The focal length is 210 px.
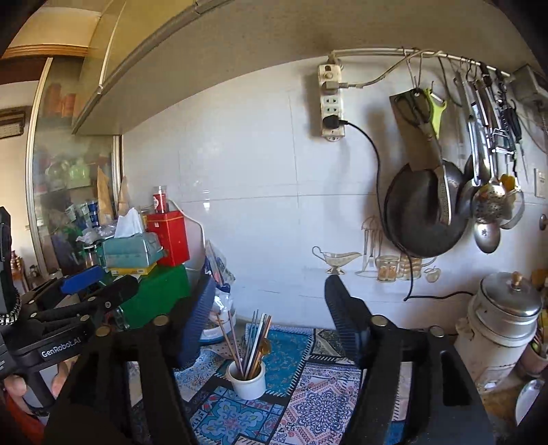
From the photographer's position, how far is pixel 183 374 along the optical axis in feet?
1.550

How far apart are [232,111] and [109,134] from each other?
726 millimetres

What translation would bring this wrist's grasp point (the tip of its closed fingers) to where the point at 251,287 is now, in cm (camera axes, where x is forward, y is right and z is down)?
(54.3, -5.5, 16.5)

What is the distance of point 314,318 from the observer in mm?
602

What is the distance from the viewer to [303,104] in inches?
18.87

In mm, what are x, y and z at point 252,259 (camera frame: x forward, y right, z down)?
(647, -48, 102)

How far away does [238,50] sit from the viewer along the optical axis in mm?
379

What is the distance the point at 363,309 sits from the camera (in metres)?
0.081

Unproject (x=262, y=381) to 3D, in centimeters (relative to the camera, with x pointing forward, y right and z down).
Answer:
(40.4, -1.2, 37.1)

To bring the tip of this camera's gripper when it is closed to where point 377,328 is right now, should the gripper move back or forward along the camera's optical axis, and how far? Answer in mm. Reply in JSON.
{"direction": "back", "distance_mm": 61}

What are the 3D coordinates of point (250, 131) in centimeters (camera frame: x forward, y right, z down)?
(55.8, -5.1, -26.8)

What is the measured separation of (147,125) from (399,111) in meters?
0.922

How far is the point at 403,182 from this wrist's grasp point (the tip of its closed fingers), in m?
0.391

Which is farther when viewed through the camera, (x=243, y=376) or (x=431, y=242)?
(x=243, y=376)

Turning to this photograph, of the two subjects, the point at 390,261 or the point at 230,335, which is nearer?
the point at 390,261

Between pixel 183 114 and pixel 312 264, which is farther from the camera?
pixel 183 114

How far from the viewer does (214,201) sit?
660 millimetres

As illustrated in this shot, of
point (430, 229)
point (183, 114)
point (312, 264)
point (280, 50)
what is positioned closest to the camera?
point (430, 229)

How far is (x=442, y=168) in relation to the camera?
298 millimetres

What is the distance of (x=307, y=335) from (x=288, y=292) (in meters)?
0.164

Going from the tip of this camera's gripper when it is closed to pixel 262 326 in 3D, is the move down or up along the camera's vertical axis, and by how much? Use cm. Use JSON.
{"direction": "down", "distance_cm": 20.8}

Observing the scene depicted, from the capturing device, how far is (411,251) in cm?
39.9

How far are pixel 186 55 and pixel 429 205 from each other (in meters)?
0.645

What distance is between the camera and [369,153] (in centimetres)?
44.6

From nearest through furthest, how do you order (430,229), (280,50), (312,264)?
1. (430,229)
2. (280,50)
3. (312,264)

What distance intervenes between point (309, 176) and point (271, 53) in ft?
1.137

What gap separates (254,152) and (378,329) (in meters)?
0.563
